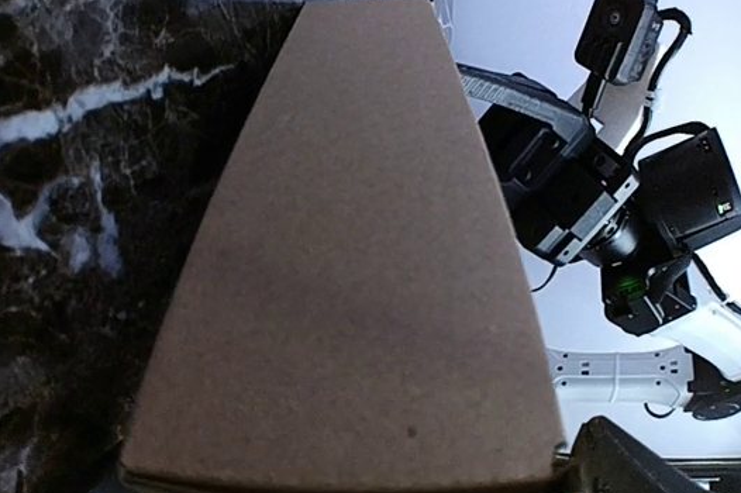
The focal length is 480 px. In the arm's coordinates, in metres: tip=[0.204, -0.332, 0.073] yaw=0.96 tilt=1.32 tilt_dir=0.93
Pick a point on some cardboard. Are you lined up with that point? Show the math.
Cardboard: pixel (347, 376)
Going straight down, the gripper lands at: (135, 387)
Error right in the picture ≈ -0.012 m, after correcting for the viewing angle (in raw pixels, the point is right of the landing spot)
Error up in the picture ≈ 0.038 m
Picture right, in the arm's axes = (cos(yaw), sin(yaw)) = (cos(0.96), sin(0.96)) = (0.574, 0.819)
Picture up, in the arm's axes = (-sin(yaw), cos(yaw)) = (-0.819, 0.574)
Move = error right * picture right + error up * picture up = -0.012 * (0.574, 0.819) + 0.038 * (-0.819, 0.574) = (-0.038, 0.012) m
Target = tip + move = (0.204, -0.332) + (-0.038, 0.012) = (0.166, -0.320) m
Length of the move = sqrt((-0.038)^2 + 0.012^2) = 0.040 m
Lined up (within 0.02 m)? 0.040 >= 0.02, so no
